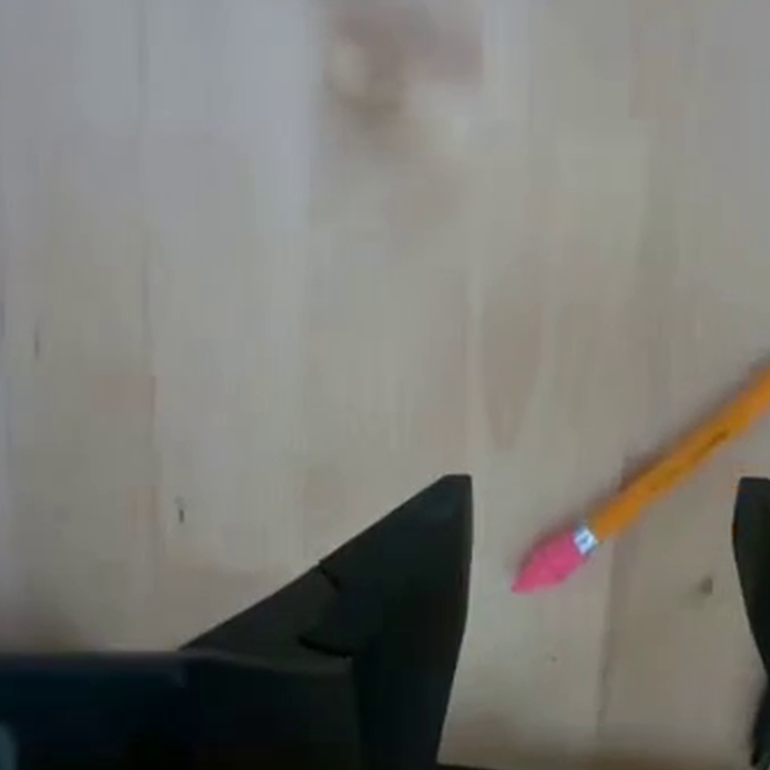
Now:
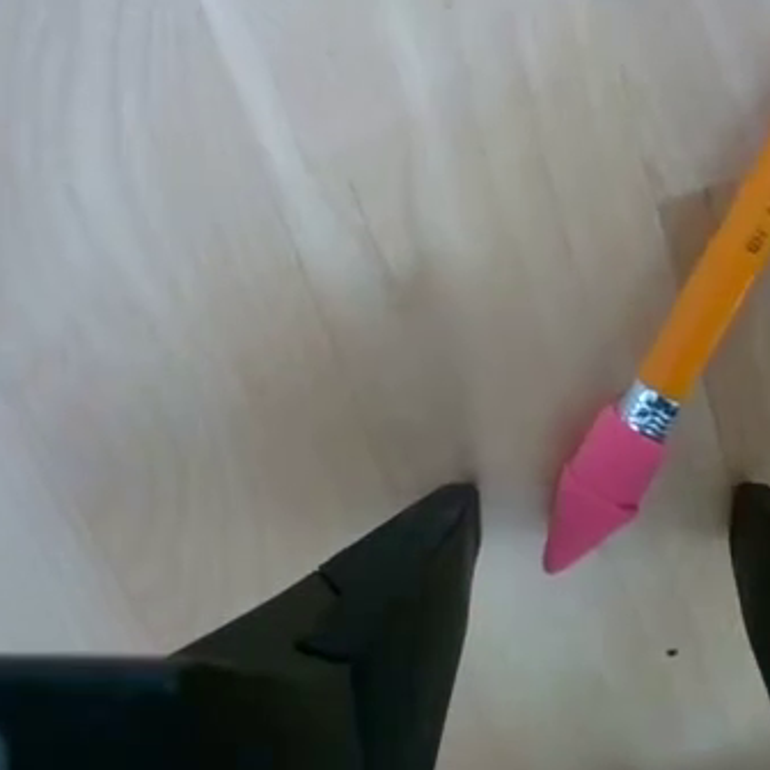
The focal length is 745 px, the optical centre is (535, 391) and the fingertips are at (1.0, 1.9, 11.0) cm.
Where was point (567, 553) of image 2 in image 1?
[523, 586]
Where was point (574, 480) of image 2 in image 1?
[541, 557]
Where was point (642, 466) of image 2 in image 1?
[572, 561]
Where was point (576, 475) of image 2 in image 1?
[543, 556]
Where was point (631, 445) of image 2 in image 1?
[571, 550]
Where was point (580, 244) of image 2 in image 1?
[584, 458]
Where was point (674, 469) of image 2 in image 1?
[588, 571]
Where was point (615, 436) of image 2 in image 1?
[566, 547]
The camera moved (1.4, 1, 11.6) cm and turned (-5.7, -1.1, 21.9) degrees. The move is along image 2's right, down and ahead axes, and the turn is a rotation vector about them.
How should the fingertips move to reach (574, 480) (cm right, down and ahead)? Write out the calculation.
Match in image 1: (541, 557)
Lens distortion: small, but there's too little parallax to triangulate reliably
Estimated depth ≈ 10.0 cm
Right of the camera = (x - centre x) * depth / focal length = (574 - 535) * 10.0 / 745 = 0.5 cm
Down from the camera = (y - centre y) * depth / focal length = (480 - 391) * 10.0 / 745 = 1.2 cm
From the fingertips = (right, down, depth) - fingertips = (0.5, 1.2, 10.0) - (1.0, 1.9, 11.0) = (-0.5, -0.7, -1.0) cm
If I closed now, would that point be between the fingertips? maybe
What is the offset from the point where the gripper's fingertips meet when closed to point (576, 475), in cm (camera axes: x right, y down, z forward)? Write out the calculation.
Match in image 1: (543, 556)
Lens distortion: small, but there's too little parallax to triangulate reliably
Estimated depth ≈ 10.0 cm
Right of the camera = (x - centre x) * depth / focal length = (576 - 535) * 10.0 / 745 = 0.6 cm
Down from the camera = (y - centre y) * depth / focal length = (475 - 391) * 10.0 / 745 = 1.1 cm
From the fingertips = (right, down, depth) - fingertips = (0.6, 1.1, 10.0) - (1.0, 1.9, 11.0) = (-0.4, -0.8, -1.0) cm
If I closed now, would that point be between the fingertips? maybe
